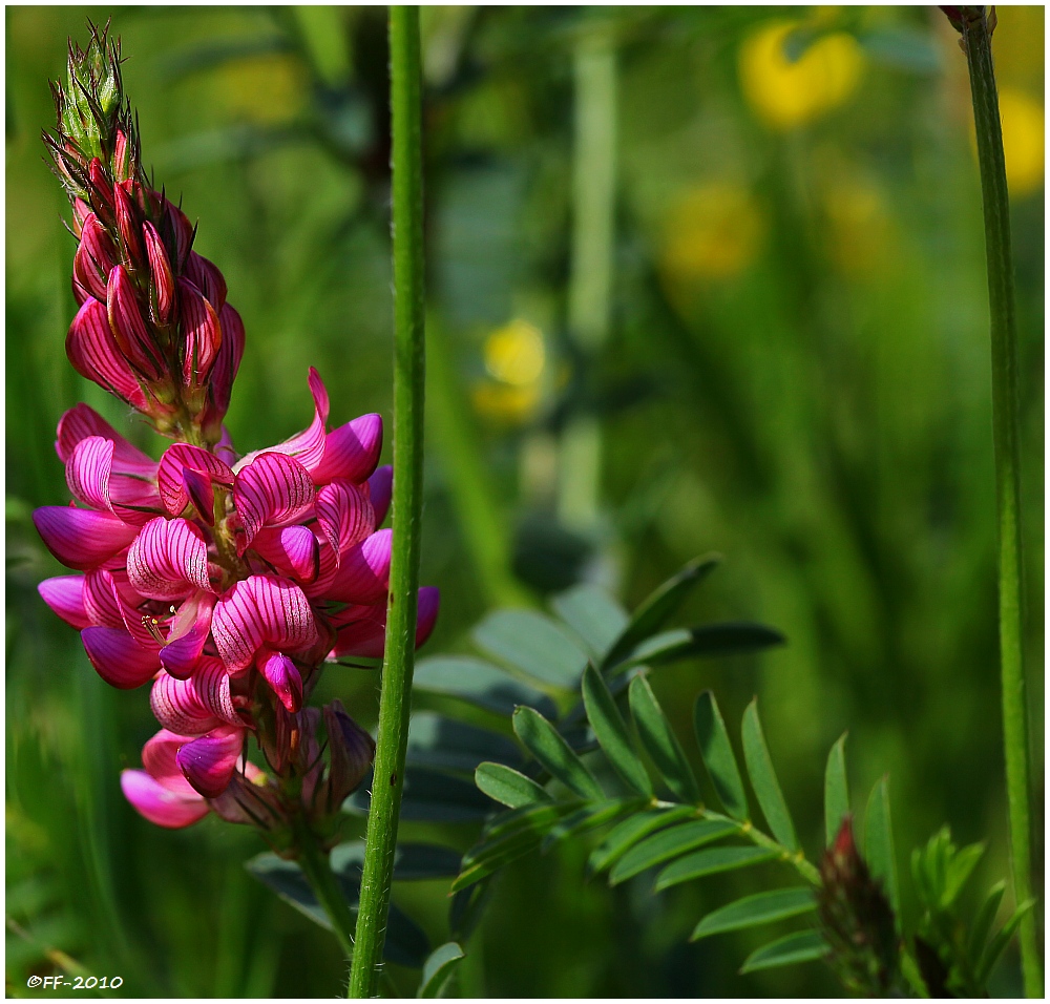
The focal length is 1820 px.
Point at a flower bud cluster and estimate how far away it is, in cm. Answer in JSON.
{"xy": [204, 511], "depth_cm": 14.4}
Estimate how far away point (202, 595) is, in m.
0.149
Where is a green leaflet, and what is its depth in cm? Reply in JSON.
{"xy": [765, 779], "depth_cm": 16.6}
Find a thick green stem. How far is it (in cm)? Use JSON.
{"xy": [401, 499], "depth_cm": 13.3}
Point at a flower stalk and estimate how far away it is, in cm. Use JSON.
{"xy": [1004, 462], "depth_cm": 15.3}
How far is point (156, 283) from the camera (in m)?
0.143
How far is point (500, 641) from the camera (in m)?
0.194
